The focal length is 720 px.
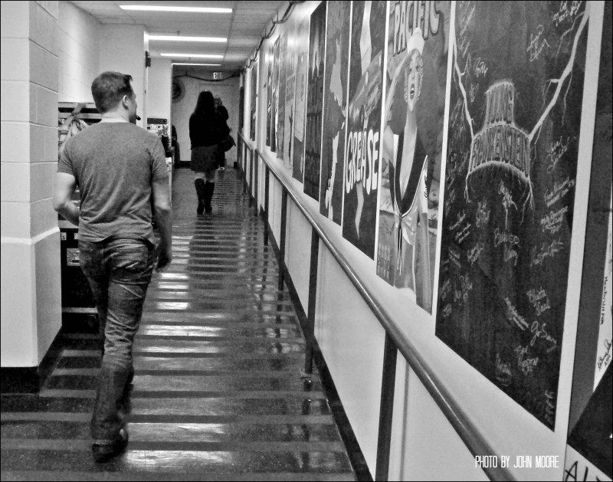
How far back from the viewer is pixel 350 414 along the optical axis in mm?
2783

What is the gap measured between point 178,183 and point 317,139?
10.2 meters

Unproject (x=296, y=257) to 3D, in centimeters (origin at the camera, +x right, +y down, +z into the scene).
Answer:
(-7, 12, 495)

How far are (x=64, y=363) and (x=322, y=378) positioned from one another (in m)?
1.26

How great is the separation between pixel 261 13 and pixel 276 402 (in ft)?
20.3

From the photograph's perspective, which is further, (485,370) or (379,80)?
(379,80)

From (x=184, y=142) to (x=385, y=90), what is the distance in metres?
17.5

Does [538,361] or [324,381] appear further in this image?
[324,381]

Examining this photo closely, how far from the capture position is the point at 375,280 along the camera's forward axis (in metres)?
2.50

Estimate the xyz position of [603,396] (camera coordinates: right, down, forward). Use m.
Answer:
(0.42, 0.22, 1.01)

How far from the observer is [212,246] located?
23.1 ft

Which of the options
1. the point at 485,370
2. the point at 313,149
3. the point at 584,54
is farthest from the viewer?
the point at 313,149

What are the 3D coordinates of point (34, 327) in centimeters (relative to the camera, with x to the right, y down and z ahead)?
(-111, 35, 293)

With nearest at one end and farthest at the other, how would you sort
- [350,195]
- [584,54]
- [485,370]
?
[584,54]
[485,370]
[350,195]

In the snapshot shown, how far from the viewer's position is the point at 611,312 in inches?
39.2

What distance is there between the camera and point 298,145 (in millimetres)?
4879

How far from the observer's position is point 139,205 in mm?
2516

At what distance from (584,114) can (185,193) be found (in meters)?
11.2

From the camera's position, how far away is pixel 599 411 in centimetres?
102

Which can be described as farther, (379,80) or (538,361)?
(379,80)

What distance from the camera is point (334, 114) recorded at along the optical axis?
11.2 feet

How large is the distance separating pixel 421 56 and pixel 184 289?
365 cm

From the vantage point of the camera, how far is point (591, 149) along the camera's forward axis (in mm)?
1050
